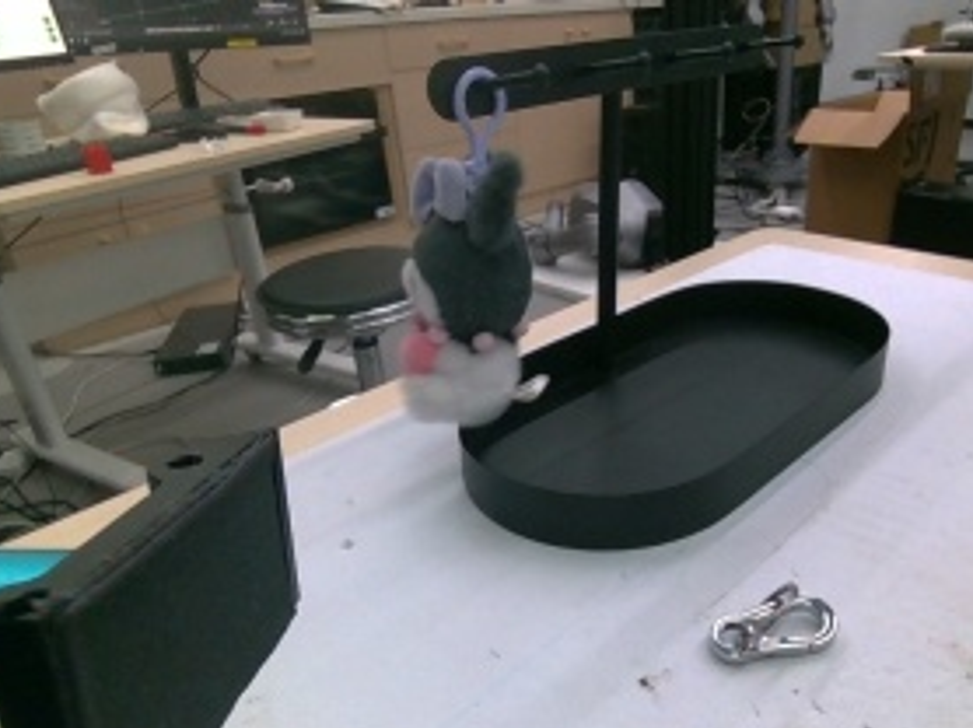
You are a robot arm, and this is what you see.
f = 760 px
Question: Locate the black oval tray with one point.
Answer: (677, 411)

Question: At which pixel can you see the small grey plush keychain, and how far away, in m?
Answer: (467, 292), 0.34 m

Question: What width must the gripper clear to close on the silver carabiner? No need to be exact.
Answer: 0.02 m

